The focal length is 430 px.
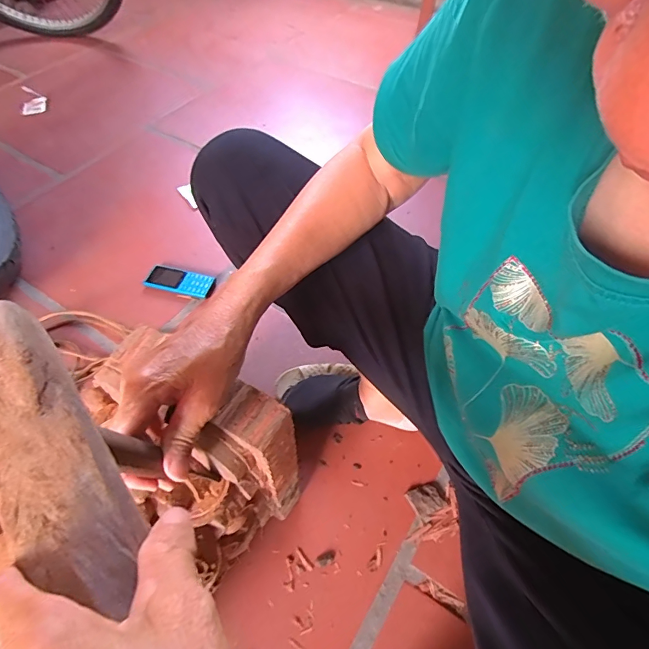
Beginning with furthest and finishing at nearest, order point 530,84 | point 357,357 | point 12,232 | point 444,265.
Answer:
point 12,232
point 357,357
point 444,265
point 530,84

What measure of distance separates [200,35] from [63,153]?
0.738 m

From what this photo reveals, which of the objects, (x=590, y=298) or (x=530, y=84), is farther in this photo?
(x=530, y=84)

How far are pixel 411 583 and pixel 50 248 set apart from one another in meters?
0.875

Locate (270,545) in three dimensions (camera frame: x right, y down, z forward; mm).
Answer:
(-70, 286, 553)

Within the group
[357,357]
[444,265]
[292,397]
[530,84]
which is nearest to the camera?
[530,84]

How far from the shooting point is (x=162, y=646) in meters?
0.132

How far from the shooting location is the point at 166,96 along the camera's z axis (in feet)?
4.041

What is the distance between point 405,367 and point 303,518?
0.277 meters

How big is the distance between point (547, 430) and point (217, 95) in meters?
1.323

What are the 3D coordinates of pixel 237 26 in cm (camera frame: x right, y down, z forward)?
(-31.7, -108.1, 154.6)

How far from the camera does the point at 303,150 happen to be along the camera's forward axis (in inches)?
47.35

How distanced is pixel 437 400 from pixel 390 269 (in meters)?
0.155

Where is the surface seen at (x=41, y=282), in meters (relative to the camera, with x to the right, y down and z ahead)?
(-0.530, -0.079, 0.800)

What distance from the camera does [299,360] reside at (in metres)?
0.720

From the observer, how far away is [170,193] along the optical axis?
0.977m

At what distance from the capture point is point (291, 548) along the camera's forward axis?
21.72 inches

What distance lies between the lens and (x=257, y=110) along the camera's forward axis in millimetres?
1228

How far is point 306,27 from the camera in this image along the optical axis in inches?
59.80

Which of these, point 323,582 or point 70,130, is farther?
point 70,130

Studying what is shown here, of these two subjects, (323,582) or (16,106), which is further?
(16,106)

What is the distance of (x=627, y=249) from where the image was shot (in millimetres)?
190

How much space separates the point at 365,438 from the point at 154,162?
0.854m
